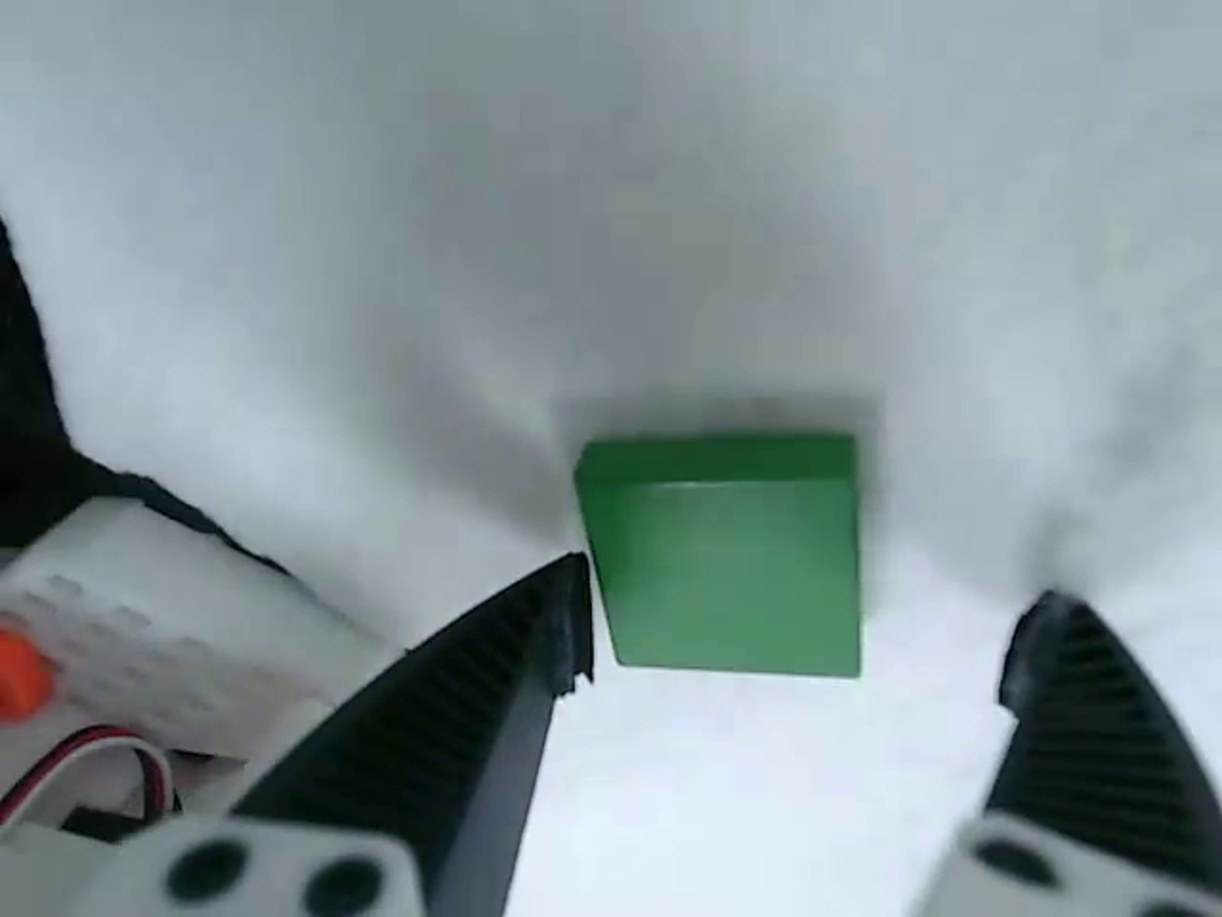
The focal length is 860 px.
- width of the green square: 4 cm
